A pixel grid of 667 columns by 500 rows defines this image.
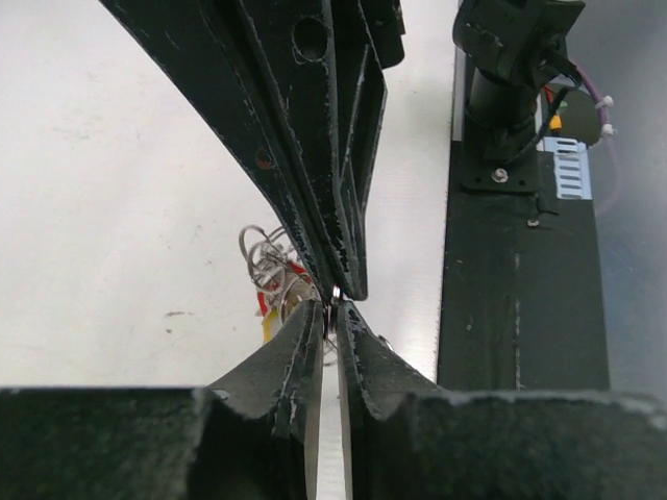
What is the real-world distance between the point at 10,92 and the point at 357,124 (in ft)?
1.94

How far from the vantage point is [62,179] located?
48.5 cm

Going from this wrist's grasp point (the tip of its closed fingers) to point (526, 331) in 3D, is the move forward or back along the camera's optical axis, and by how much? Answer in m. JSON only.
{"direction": "forward", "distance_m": 0.213}

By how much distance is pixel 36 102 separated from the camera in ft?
1.78

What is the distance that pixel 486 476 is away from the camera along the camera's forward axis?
0.03 meters

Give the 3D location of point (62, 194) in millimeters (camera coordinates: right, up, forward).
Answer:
(-288, 59, 477)

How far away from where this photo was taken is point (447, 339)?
1.205 feet

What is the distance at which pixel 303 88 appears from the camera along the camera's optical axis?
0.11 m

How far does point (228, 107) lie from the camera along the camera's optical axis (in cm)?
11.4

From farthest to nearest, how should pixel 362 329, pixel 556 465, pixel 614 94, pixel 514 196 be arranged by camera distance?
pixel 614 94 > pixel 514 196 > pixel 362 329 > pixel 556 465

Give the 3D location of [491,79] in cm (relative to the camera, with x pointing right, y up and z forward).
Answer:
(13.8, 14.9, 39.6)

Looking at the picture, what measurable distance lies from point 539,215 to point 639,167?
111mm

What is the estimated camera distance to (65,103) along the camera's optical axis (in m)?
0.54

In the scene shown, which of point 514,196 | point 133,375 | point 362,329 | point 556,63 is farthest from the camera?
point 514,196

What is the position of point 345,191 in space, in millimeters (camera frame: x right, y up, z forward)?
(4, 18, 142)

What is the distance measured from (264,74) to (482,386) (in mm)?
309

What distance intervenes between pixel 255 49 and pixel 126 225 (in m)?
0.40

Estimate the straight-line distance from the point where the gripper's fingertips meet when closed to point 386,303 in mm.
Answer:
243

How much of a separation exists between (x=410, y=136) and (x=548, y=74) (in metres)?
0.14

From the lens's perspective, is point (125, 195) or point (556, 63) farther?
point (125, 195)

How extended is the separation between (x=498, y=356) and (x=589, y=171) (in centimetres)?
20.4

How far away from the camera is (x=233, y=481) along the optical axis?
0.123 feet

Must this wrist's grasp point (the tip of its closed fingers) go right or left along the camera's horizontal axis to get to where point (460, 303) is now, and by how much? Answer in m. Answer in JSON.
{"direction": "right", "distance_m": 0.107}

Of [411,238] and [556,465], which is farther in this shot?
[411,238]

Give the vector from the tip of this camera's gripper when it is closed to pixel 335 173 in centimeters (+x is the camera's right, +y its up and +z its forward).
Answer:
(0.2, 4.1, -2.6)

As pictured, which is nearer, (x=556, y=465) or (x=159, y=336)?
(x=556, y=465)

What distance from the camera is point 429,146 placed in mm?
455
